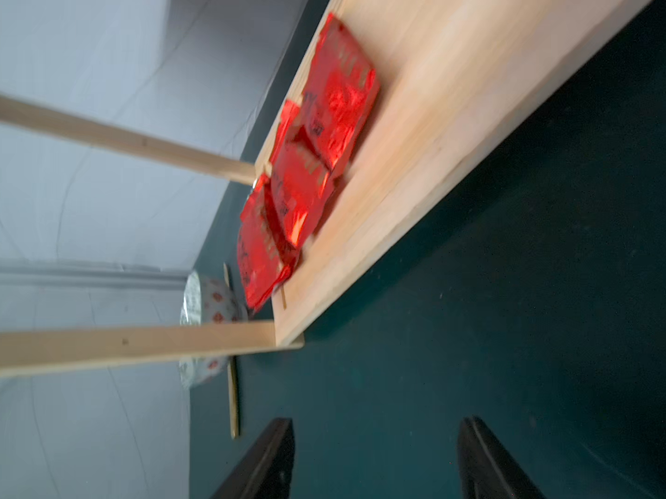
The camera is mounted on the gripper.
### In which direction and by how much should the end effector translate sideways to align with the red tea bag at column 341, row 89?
1.5 cm left

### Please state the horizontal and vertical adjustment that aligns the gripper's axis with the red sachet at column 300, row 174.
4.4 cm left / 4.5 cm up

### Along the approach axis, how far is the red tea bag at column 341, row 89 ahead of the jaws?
12.5 cm

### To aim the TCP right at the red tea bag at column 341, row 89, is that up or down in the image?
up

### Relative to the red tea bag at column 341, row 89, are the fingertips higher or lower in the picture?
lower

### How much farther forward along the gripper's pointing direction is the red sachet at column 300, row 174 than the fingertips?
13.9 cm

